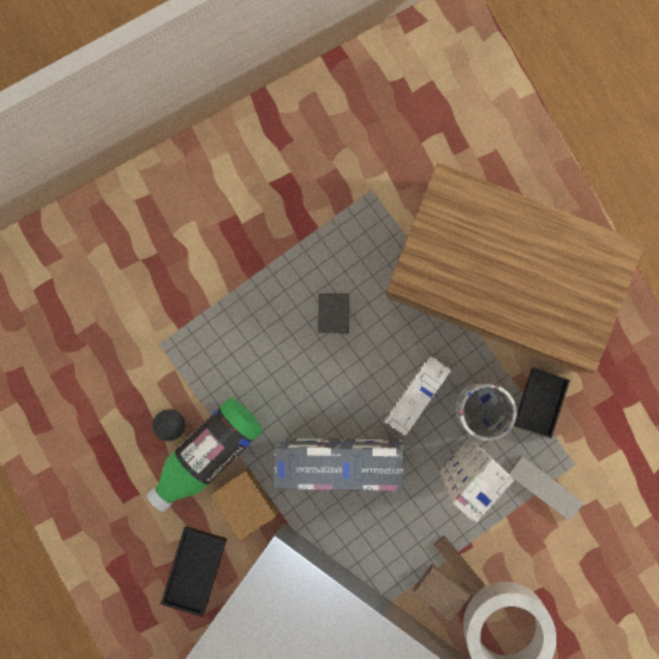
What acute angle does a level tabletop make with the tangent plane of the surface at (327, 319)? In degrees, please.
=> Approx. 0°.
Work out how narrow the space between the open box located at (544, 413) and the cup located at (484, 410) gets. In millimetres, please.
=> Approx. 17 mm.
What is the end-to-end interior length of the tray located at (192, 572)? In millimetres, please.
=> Approx. 91 mm.
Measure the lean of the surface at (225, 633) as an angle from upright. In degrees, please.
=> Approx. 90°.
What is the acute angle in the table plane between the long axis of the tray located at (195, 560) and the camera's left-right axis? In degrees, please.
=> Approx. 73°.
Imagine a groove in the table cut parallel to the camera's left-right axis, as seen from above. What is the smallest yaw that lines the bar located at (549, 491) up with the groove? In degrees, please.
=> Approx. 37°.
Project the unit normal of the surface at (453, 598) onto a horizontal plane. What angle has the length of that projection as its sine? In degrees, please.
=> Approx. 0°.
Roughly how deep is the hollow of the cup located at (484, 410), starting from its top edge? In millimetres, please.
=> Approx. 93 mm.
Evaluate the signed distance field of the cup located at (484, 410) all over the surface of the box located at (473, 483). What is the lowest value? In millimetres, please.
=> Approx. 8 mm.
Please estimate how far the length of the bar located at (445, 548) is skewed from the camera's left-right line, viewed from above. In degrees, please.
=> Approx. 50°.
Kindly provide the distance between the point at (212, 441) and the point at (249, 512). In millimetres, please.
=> Approx. 104 mm.
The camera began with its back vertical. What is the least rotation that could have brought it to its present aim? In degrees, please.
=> Approx. 85°.
